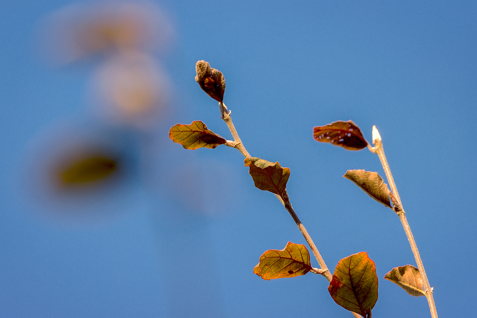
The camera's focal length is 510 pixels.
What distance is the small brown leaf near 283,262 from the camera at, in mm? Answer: 261 millimeters from the camera.
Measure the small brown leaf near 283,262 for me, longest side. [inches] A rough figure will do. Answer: 1 inch or so.
